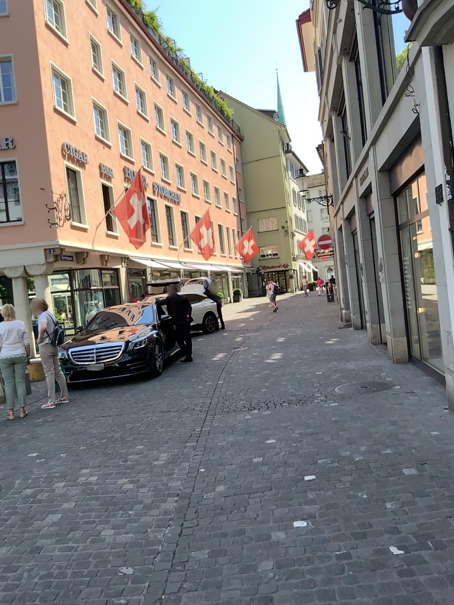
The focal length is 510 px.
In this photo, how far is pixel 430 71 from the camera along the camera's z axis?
14.3 ft

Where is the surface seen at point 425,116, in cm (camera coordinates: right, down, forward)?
(177, -166, 453)

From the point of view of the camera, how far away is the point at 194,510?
346 cm

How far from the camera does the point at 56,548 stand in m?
3.10

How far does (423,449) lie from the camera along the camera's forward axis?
13.5 feet

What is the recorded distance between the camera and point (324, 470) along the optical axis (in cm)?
391

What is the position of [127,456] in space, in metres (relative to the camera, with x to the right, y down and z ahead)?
(-0.94, 1.46, 4.75)

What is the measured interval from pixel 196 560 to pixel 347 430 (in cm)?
240

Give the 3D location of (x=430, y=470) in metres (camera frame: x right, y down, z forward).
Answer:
(1.47, 1.23, 3.68)

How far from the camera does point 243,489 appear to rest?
147 inches

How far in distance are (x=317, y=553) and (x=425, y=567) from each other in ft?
1.81

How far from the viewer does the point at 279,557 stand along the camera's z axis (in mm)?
2723

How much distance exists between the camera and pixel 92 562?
2895mm

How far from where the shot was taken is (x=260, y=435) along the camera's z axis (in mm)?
4965
